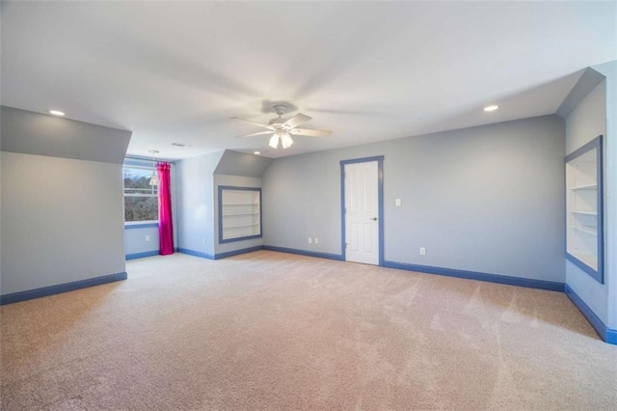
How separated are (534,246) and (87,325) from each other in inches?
229

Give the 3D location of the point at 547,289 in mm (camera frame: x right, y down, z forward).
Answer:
(3365, 1190, 3631)

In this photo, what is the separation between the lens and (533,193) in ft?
12.2

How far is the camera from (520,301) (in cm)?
328

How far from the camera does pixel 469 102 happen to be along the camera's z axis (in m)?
3.15

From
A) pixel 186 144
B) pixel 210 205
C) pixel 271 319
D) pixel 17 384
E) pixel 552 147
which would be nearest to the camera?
pixel 17 384

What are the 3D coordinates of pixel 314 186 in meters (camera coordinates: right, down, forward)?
(0.15, -0.44, 6.04)

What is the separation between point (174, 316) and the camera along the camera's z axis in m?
3.00

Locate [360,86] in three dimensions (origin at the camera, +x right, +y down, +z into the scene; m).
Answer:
(0.53, -1.22, 2.65)

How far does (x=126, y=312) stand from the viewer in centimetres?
316

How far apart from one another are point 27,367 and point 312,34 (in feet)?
11.3

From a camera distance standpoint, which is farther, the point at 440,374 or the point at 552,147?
the point at 552,147

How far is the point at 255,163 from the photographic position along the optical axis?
6547 millimetres

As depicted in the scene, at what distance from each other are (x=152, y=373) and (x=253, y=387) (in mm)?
833

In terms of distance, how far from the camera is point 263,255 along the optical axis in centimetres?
636

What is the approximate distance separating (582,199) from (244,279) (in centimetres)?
489

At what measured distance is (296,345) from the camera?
7.75 ft

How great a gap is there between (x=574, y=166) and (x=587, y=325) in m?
1.93

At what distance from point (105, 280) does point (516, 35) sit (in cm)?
601

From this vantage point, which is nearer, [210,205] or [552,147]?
[552,147]

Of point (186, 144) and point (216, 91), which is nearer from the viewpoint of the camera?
point (216, 91)

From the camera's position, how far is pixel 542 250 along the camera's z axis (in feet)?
12.1

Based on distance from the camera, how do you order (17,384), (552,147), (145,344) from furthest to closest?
1. (552,147)
2. (145,344)
3. (17,384)
